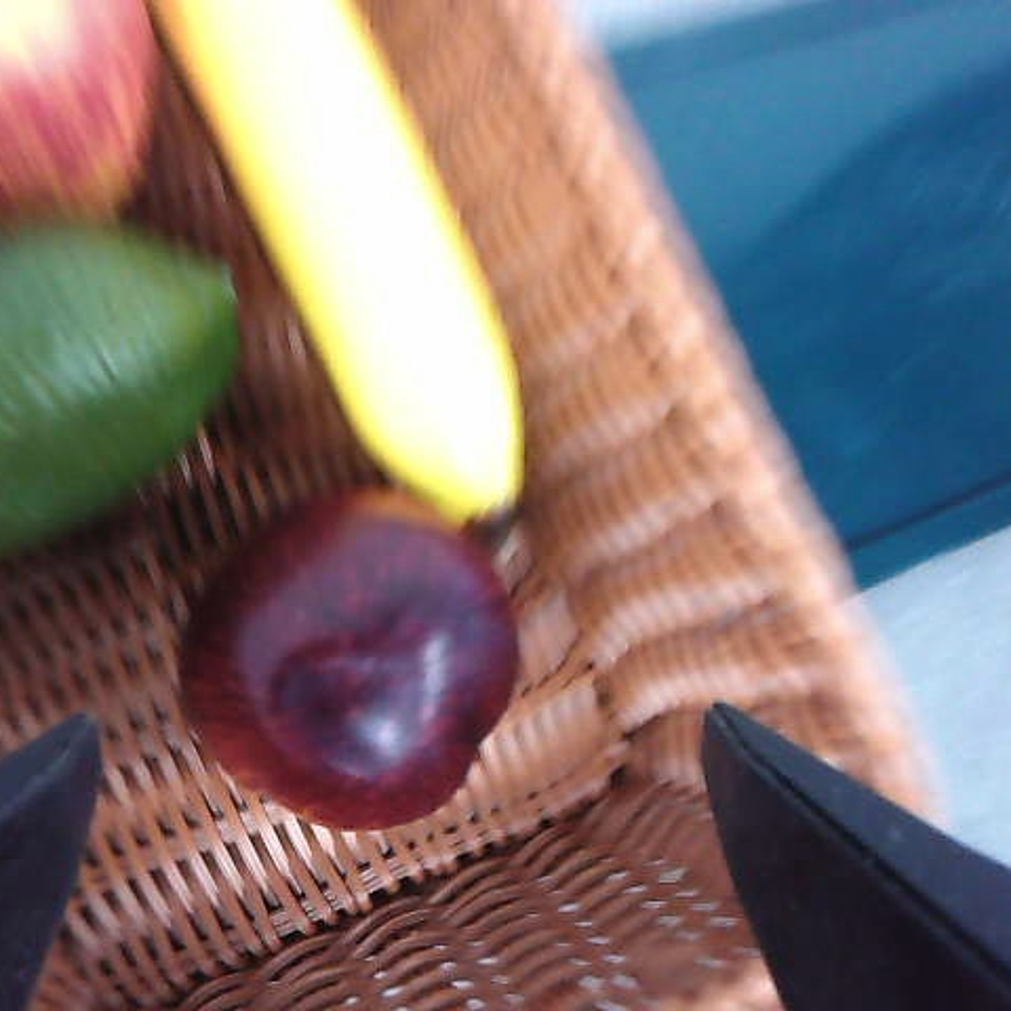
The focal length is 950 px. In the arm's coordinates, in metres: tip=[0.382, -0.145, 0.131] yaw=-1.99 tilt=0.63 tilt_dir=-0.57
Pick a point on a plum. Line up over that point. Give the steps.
Plum: at (352, 660)
Spot straight below the gripper: (388, 742)
Offset right in the picture: about -0.006 m
Offset up in the picture: about 0.014 m
Picture right, in the arm's axes = (cos(yaw), sin(yaw)) = (cos(-1.99), sin(-1.99)) = (-0.407, -0.913)
Picture up, in the arm's axes = (-sin(yaw), cos(yaw)) = (0.913, -0.407)
Move = offset right * picture right + offset up * picture up = -0.006 * (-0.407, -0.913) + 0.014 * (0.913, -0.407) = (0.015, 0.000) m
Target = tip + move = (0.382, -0.145) + (0.015, 0.000) = (0.397, -0.145) m
Length of the move = sqrt(0.015^2 + 0.000^2) = 0.015 m
Lined up to begin with (within 0.02 m)? 0.015 < 0.02, so yes
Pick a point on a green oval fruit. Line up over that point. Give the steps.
Green oval fruit: at (13, 388)
Spot straight below the gripper: (388, 742)
Offset right in the picture: about -0.065 m
Offset up in the picture: about 0.061 m
Picture right, in the arm's axes = (cos(yaw), sin(yaw)) = (cos(-1.99), sin(-1.99)) = (-0.407, -0.913)
Picture up, in the arm's axes = (-sin(yaw), cos(yaw)) = (0.913, -0.407)
Move = offset right * picture right + offset up * picture up = -0.065 * (-0.407, -0.913) + 0.061 * (0.913, -0.407) = (0.082, 0.035) m
Target = tip + move = (0.382, -0.145) + (0.082, 0.035) = (0.464, -0.110) m
Length of the move = sqrt(0.082^2 + 0.035^2) = 0.089 m
Lined up to begin with (within 0.02 m)? 0.089 >= 0.02, so no
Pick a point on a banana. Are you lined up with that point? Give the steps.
Banana: at (359, 234)
Spot straight below the gripper: (388, 742)
Offset right in the picture: about -0.004 m
Offset up in the picture: about 0.100 m
Picture right, in the arm's axes = (cos(yaw), sin(yaw)) = (cos(-1.99), sin(-1.99)) = (-0.407, -0.913)
Picture up, in the arm's axes = (-sin(yaw), cos(yaw)) = (0.913, -0.407)
Move = offset right * picture right + offset up * picture up = -0.004 * (-0.407, -0.913) + 0.100 * (0.913, -0.407) = (0.093, -0.037) m
Target = tip + move = (0.382, -0.145) + (0.093, -0.037) = (0.475, -0.182) m
Length of the move = sqrt(0.093^2 + (-0.037)^2) = 0.100 m
Lined up (within 0.02 m)? 0.100 >= 0.02, so no
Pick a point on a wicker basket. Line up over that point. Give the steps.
Wicker basket: at (643, 529)
Spot straight below the gripper: (388, 742)
Offset right in the picture: about 0.056 m
Offset up in the picture: about 0.044 m
Picture right, in the arm's axes = (cos(yaw), sin(yaw)) = (cos(-1.99), sin(-1.99)) = (-0.407, -0.913)
Picture up, in the arm's axes = (-sin(yaw), cos(yaw)) = (0.913, -0.407)
Move = offset right * picture right + offset up * picture up = 0.056 * (-0.407, -0.913) + 0.044 * (0.913, -0.407) = (0.017, -0.069) m
Target = tip + move = (0.382, -0.145) + (0.017, -0.069) = (0.399, -0.214) m
Length of the move = sqrt(0.017^2 + (-0.069)^2) = 0.071 m
Lined up to begin with (within 0.02 m)? 0.071 >= 0.02, so no
